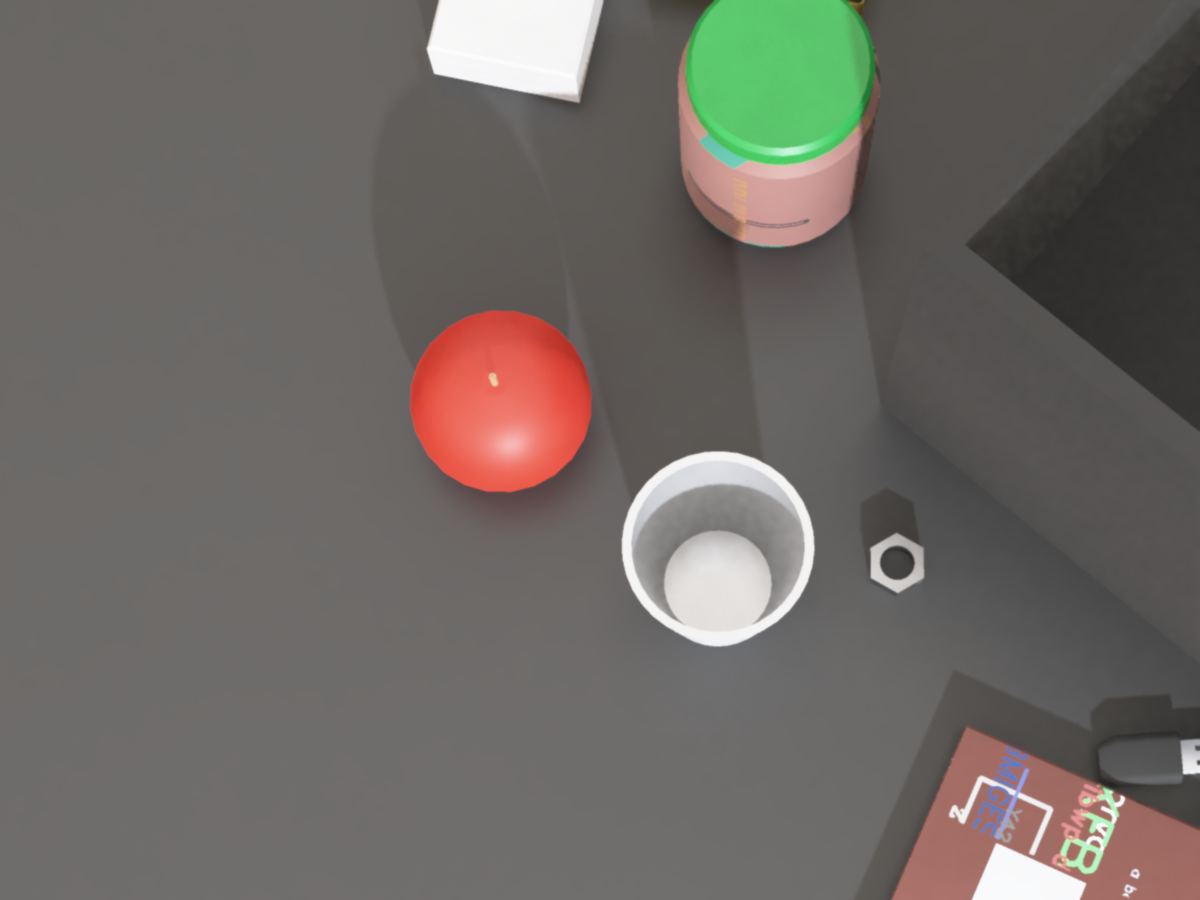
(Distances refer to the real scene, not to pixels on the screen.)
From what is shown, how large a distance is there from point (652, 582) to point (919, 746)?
0.118m

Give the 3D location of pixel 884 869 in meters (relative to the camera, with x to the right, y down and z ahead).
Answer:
(0.103, 0.152, 1.019)

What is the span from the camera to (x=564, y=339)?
1.021 metres

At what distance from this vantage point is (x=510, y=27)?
1.056 metres

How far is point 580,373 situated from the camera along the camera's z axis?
1016 millimetres

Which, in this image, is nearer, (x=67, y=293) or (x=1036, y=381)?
(x=1036, y=381)

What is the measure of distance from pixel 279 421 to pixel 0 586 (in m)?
0.121

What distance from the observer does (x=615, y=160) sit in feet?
3.529

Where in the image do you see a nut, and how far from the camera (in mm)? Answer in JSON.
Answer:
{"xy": [901, 546], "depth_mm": 1032}

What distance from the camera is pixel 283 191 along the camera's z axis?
42.47 inches

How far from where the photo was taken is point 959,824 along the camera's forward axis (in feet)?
3.310

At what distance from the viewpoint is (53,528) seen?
3.466ft

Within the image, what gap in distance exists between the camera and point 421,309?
1067mm

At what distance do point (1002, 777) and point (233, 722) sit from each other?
0.925 feet

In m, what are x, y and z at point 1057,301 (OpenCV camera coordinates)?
(0.172, -0.056, 1.055)

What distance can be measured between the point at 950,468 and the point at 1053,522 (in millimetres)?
53

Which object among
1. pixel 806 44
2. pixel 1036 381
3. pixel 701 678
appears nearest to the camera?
pixel 1036 381
